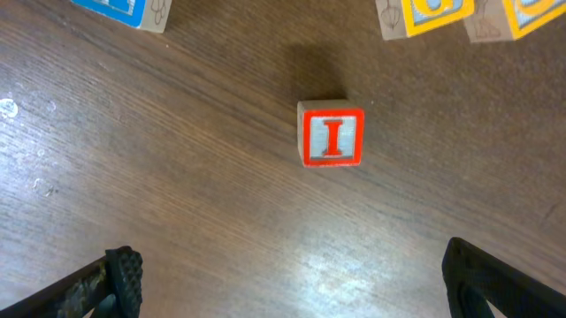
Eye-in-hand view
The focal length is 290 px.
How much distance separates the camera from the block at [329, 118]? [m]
0.140 m.

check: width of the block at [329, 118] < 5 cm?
Yes.

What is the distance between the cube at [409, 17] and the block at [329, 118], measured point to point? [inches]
2.2 in.

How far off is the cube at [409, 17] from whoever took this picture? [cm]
12.6 cm.

